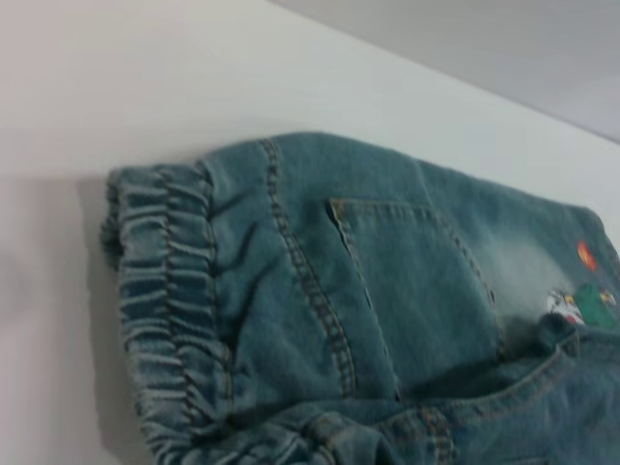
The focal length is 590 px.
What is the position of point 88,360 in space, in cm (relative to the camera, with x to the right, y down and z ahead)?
(-8.0, 4.6, 22.1)

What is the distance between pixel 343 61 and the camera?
42.6cm

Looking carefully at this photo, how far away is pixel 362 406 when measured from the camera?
0.260 m

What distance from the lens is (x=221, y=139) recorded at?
0.315m

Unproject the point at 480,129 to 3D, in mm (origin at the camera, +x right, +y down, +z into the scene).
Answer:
(150, -91, 507)

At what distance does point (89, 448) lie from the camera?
208 mm

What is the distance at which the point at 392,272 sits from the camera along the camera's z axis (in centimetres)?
33.1

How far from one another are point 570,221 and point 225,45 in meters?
0.344

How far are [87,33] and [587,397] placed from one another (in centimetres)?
33.5

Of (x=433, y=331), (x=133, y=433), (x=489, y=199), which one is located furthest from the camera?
(x=489, y=199)

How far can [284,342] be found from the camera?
0.826 feet

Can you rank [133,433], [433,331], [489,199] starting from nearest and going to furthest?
[133,433] < [433,331] < [489,199]

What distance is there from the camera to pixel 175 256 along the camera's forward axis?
9.18 inches

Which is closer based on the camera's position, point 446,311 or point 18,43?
point 18,43

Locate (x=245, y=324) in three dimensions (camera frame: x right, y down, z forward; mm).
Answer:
(-24, 37, 245)

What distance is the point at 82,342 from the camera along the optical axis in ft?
0.731

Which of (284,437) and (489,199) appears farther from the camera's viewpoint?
(489,199)

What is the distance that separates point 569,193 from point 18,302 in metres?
0.506

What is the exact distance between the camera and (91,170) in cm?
25.8

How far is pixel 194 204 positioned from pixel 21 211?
6.5cm

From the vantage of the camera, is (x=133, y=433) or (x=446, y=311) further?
(x=446, y=311)

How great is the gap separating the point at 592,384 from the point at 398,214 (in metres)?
0.149

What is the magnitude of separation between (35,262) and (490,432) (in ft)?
0.694
